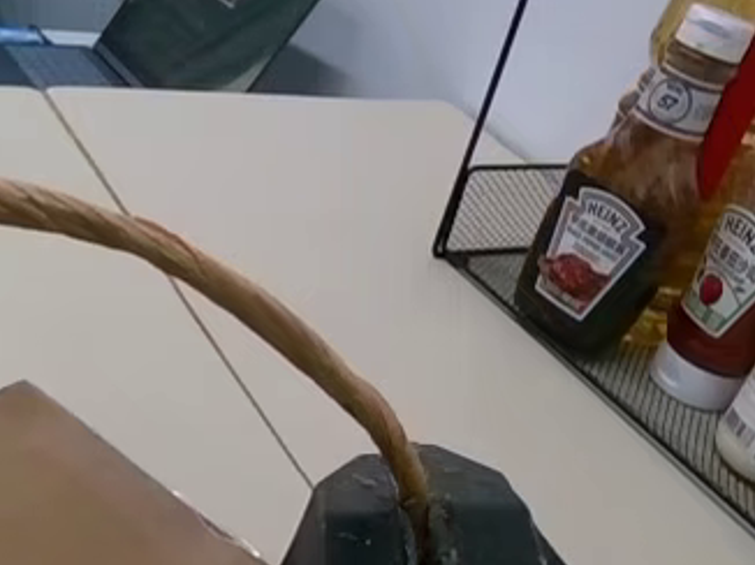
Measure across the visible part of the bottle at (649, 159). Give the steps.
Physical span ≈ 18.6 cm
Edge pixels: (555, 337), (726, 14)
Span in the image = √((726 - 555)² + (337 - 14)²) = 365 px
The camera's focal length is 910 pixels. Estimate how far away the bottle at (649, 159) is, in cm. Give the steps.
Distance from the camera = focal length × physical span / span in the image = 910 × 18.6 / 365 = 46.4 cm
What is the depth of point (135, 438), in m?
0.387
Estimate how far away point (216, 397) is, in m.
0.426
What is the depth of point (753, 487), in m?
0.463
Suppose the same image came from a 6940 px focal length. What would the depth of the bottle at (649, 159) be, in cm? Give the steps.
Distance from the camera = focal length × physical span / span in the image = 6940 × 18.6 / 365 = 353.7 cm
